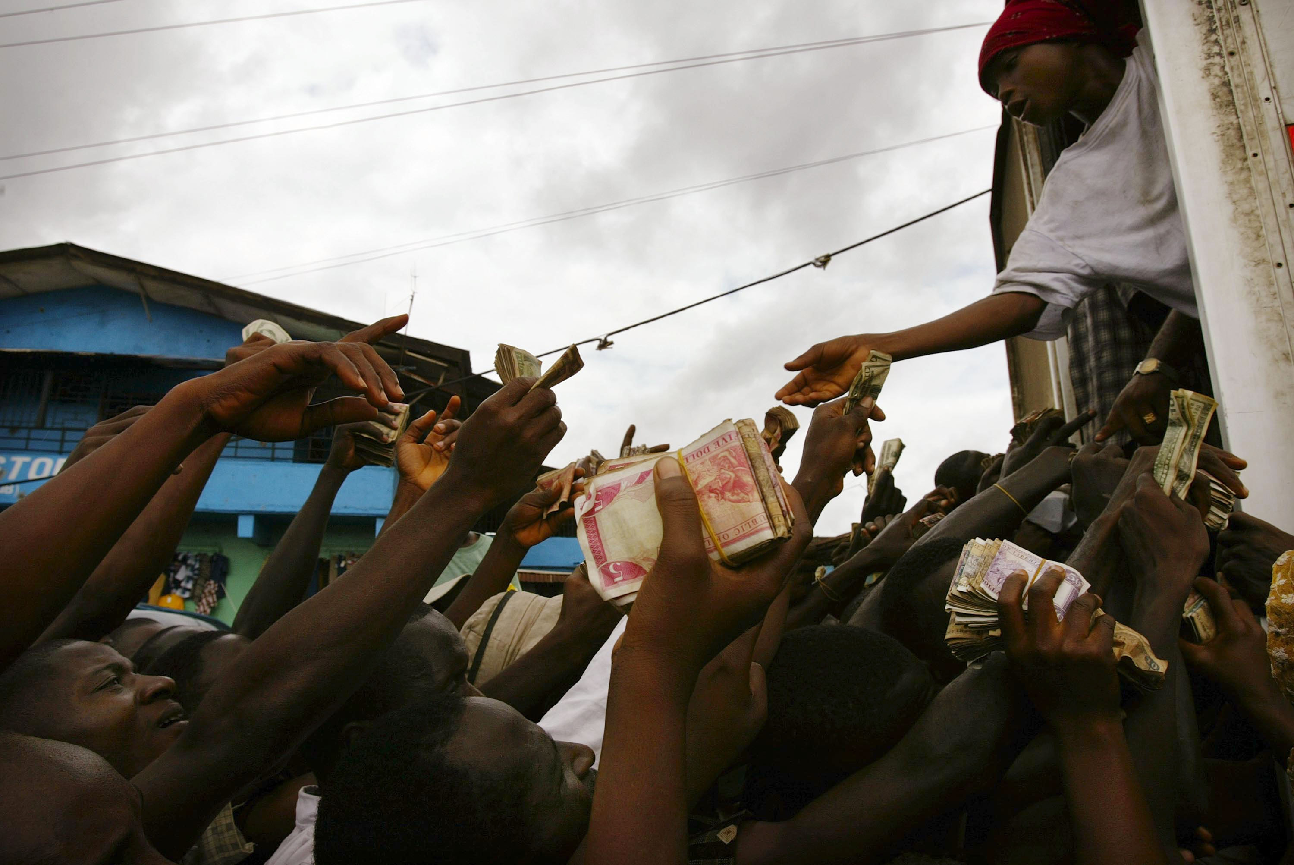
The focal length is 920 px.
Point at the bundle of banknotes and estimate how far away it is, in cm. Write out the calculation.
Position in the image: (987, 626)
Opposite edges: (954, 579), (1166, 665)
Size in the image = √((1166 - 954)² + (665 - 579)²) = 229 px
Real size ≈ 16.2 cm
Depth = focal length × real size / size in the image = 920 × 16.2 / 229 = 65.1 cm
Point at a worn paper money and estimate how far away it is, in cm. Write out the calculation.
Position in the image: (717, 492)
Opposite edges: (580, 542), (774, 477)
Size in the image = √((774 - 580)² + (542 - 477)²) = 205 px
Real size ≈ 13.0 cm
Depth = focal length × real size / size in the image = 920 × 13.0 / 205 = 58.3 cm
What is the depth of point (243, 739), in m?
0.619
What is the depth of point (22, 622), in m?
0.557
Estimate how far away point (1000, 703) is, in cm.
67.8
